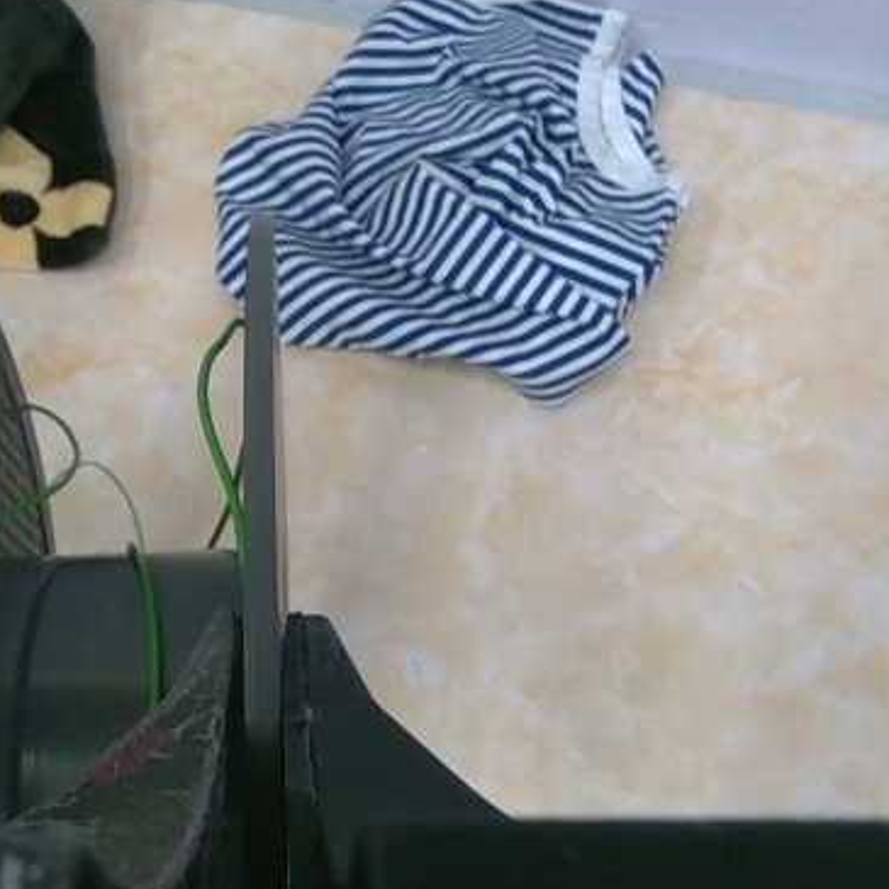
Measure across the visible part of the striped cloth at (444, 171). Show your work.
Real span ≈ 21.5 cm
Opposite edges: (261, 127), (670, 226)
Apparent span = √((670 - 261)² + (226 - 127)²) = 421 px
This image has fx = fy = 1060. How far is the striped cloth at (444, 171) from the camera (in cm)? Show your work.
Distance = focal length × real span / apparent span = 1060 × 21.5 / 421 = 54.1 cm
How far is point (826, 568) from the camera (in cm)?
48.2
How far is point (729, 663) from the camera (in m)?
0.473
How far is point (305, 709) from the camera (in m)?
0.104
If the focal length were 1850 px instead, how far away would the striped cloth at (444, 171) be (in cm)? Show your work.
Distance = focal length × real span / apparent span = 1850 × 21.5 / 421 = 94.5 cm
